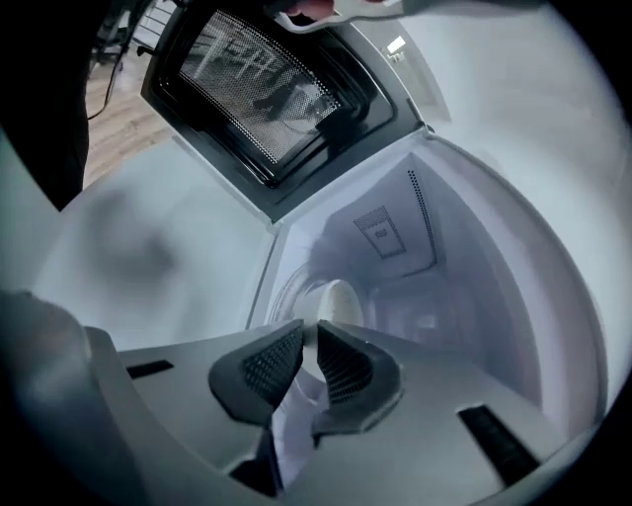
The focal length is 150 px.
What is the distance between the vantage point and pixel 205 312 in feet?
0.444

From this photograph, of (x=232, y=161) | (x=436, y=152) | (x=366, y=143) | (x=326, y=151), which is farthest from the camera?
(x=232, y=161)

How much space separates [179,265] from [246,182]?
0.461 feet

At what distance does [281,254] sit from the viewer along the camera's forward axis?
0.624ft

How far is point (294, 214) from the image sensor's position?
21.8 cm

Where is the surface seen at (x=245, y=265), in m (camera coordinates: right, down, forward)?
(-0.093, 0.021, 0.194)

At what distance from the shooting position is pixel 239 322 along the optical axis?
0.523ft

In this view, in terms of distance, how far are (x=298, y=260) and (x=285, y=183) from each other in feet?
0.349

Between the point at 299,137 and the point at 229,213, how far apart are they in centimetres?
14.1

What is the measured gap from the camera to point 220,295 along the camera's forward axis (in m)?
0.155

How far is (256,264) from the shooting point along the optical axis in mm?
208

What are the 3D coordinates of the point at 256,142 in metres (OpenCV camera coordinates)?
(-0.074, -0.140, 0.163)

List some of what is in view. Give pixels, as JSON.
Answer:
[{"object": "open door", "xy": [273, 88]}, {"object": "white bowl", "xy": [339, 296]}]

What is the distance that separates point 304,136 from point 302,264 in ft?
0.532

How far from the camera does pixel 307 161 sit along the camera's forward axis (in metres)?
0.167

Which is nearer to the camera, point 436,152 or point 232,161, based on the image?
point 436,152

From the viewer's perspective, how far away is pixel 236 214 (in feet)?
0.682

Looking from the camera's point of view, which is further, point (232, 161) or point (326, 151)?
point (232, 161)
